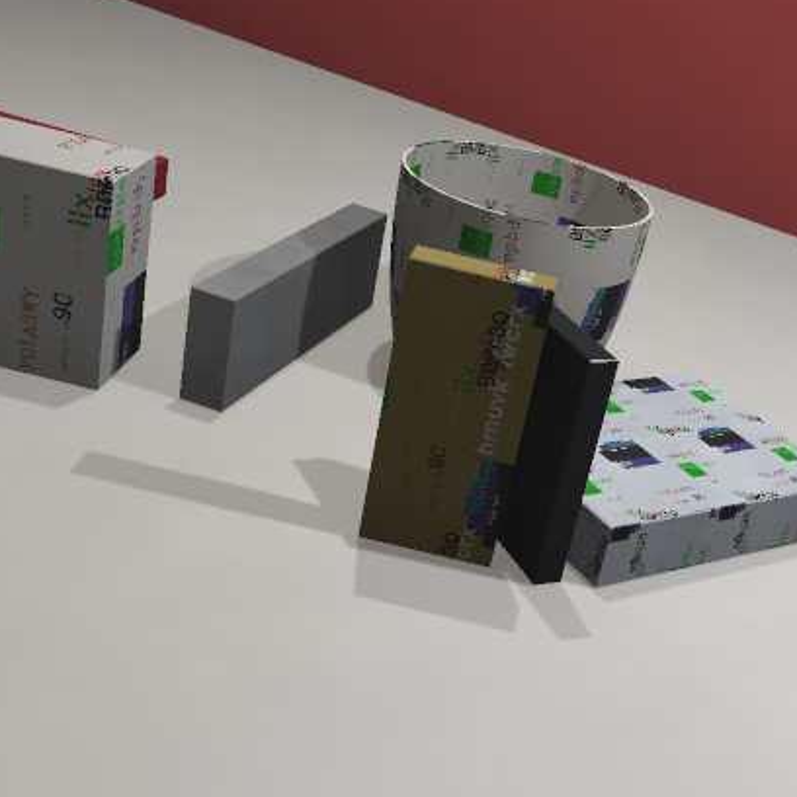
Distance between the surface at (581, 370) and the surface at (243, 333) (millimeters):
209 mm
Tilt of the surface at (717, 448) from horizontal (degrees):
0°
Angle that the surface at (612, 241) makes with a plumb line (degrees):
1°
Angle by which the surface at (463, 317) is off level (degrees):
90°
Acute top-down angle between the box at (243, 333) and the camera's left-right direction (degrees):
67°
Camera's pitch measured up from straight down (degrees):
64°
